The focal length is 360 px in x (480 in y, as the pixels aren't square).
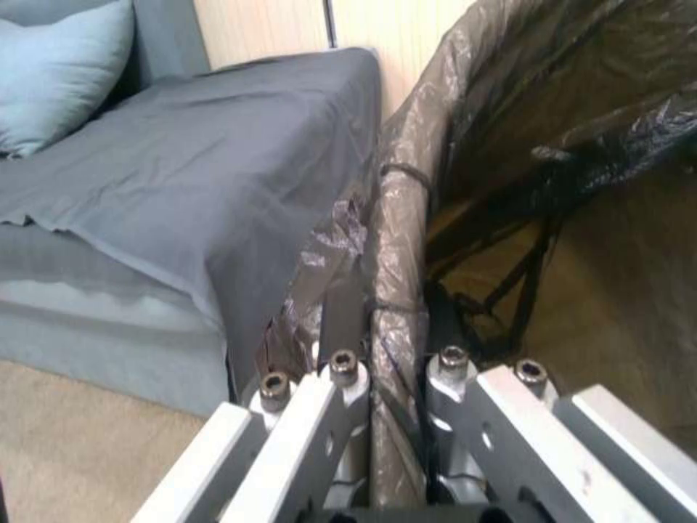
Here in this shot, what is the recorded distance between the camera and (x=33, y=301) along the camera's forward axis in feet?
1.85

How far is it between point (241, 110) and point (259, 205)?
306 mm

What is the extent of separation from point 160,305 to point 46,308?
0.915ft

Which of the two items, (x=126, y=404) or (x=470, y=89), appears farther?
(x=126, y=404)

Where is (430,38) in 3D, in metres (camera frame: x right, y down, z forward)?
(0.225, -0.459, 0.956)

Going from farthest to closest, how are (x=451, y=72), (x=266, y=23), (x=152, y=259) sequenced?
(x=266, y=23) > (x=152, y=259) > (x=451, y=72)

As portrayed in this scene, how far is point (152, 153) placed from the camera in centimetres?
60.8

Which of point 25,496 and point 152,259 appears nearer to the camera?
point 152,259

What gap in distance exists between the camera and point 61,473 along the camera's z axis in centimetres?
58.3

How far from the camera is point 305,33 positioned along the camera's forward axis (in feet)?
3.45

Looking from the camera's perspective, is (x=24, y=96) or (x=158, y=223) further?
(x=24, y=96)

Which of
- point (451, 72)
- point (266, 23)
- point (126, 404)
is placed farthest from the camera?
point (266, 23)

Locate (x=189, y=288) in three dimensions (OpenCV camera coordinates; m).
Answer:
(-0.172, 0.018, 0.392)

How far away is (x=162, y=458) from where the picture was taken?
56.7 centimetres

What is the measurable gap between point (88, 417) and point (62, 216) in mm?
340

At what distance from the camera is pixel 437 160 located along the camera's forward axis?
0.421 feet

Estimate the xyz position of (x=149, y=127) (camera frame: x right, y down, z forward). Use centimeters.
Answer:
(-42.2, -22.4, 76.0)

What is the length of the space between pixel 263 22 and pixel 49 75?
1.837ft

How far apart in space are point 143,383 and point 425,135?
2.138 feet

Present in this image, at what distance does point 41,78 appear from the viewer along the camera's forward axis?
0.87m

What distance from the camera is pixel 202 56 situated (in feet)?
3.79

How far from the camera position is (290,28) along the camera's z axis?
3.475 feet

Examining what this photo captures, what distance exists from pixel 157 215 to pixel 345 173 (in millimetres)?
378
